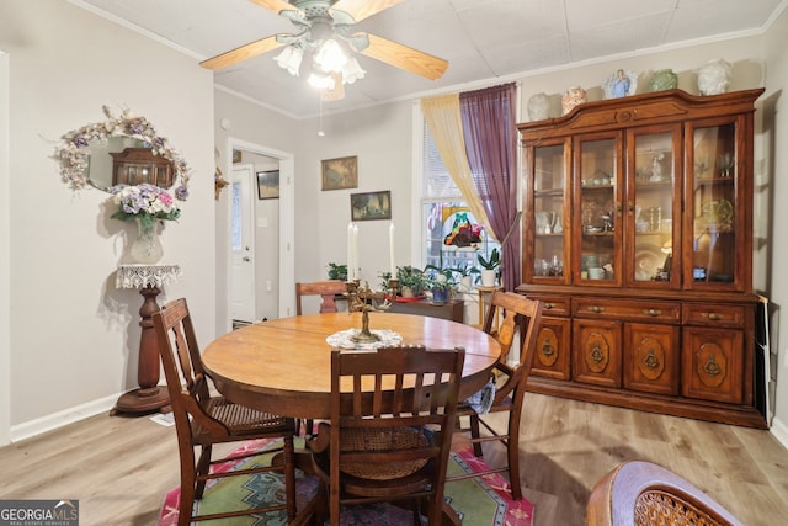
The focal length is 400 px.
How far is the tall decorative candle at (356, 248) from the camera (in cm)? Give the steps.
Opposite edges: (356, 225), (357, 279)
Physical size: about 22.8 cm
Size in the image = sqrt((357 - 356)^2 + (279 - 225)^2) = 54 px
Depth = focal length * physical size / size in the image = 400 * 22.8 / 54 = 168.9 cm
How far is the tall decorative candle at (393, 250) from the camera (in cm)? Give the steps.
Opposite edges: (391, 221), (393, 278)
Physical size: about 25.7 cm
Size in the image = sqrt((393 - 391)^2 + (278 - 221)^2) = 57 px
Depth = focal length * physical size / size in the image = 400 * 25.7 / 57 = 180.4 cm
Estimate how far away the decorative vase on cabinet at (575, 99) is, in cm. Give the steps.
Opposite edges: (561, 106), (585, 91)
Physical size: about 23.7 cm
Size in the image = sqrt((585 - 561)^2 + (106 - 91)^2) = 28 px
Depth = focal length * physical size / size in the image = 400 * 23.7 / 28 = 338.6 cm
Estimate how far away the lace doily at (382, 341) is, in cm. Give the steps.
Opposite edges: (325, 338), (402, 341)
Physical size: about 34.2 cm
Size in the image = sqrt((402 - 325)^2 + (341 - 338)^2) = 77 px
Depth = focal length * physical size / size in the image = 400 * 34.2 / 77 = 177.7 cm
